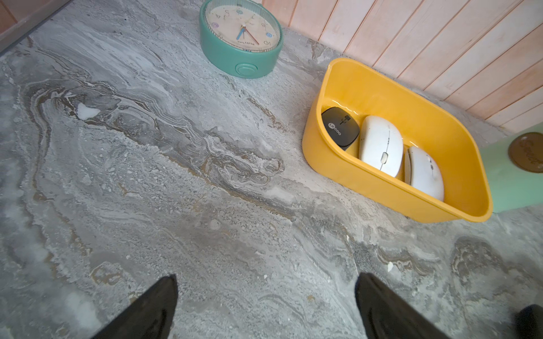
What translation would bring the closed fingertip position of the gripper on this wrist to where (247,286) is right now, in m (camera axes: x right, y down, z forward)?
(-0.019, 0.050, 0.085)

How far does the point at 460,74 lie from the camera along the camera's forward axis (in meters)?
0.416

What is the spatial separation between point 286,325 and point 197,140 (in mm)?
201

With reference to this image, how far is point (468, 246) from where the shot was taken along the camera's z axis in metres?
0.275

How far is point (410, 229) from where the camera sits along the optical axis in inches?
10.19

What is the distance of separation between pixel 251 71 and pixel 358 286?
271mm

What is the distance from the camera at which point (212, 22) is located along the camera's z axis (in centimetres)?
26.8

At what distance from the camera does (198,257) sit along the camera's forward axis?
0.178m

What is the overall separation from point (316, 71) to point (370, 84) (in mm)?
101

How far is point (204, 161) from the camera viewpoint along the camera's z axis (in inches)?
8.53

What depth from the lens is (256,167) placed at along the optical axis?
0.232 metres

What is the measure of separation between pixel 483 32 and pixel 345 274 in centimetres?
50.6

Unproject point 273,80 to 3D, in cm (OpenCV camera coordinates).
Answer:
(1.1, -13.8, 30.1)

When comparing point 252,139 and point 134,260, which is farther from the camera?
point 252,139

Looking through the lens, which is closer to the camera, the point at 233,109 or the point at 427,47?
the point at 233,109

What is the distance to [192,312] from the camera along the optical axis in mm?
161

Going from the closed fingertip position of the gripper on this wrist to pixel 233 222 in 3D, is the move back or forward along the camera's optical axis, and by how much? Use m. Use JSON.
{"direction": "forward", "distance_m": 0.104}

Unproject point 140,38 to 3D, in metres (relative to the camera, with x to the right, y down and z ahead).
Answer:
(-0.172, -0.174, 0.260)

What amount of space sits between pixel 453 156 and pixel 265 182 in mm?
282

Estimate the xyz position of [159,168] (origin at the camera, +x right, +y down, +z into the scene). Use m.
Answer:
(-0.113, -0.005, 0.200)

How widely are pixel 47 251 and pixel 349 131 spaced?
1.056ft

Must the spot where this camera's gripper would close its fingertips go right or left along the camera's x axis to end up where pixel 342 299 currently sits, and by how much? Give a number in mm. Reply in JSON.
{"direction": "right", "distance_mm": 80}

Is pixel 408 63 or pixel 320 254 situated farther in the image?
pixel 408 63

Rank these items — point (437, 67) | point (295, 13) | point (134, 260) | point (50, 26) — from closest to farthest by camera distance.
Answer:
point (134, 260), point (50, 26), point (295, 13), point (437, 67)

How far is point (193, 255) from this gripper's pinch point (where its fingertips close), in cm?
10.9

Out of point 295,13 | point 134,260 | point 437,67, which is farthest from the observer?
point 437,67

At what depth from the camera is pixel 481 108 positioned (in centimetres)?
46.6
